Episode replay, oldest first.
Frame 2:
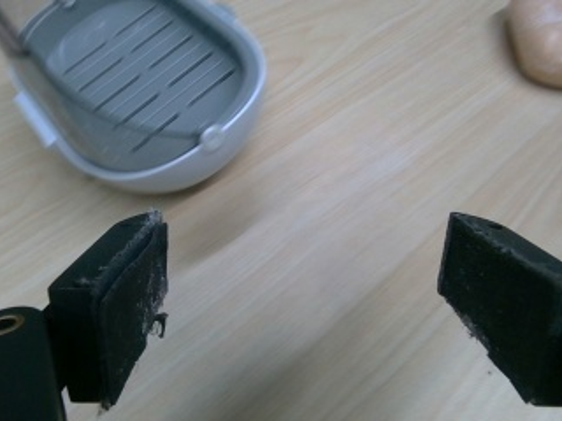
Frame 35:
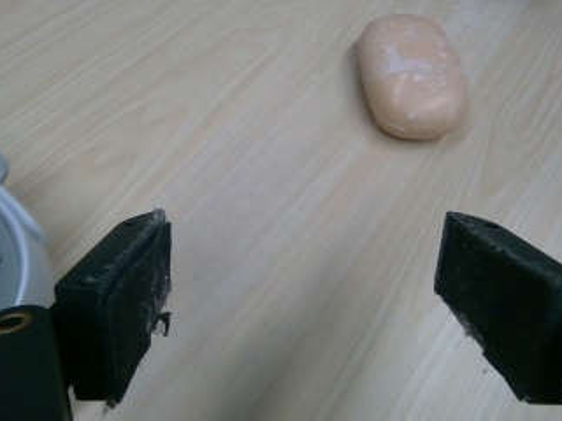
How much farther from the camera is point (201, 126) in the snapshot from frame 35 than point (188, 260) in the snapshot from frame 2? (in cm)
5.5
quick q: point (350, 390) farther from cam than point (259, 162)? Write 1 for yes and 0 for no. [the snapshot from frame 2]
0
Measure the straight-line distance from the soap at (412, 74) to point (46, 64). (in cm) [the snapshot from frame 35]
22.5
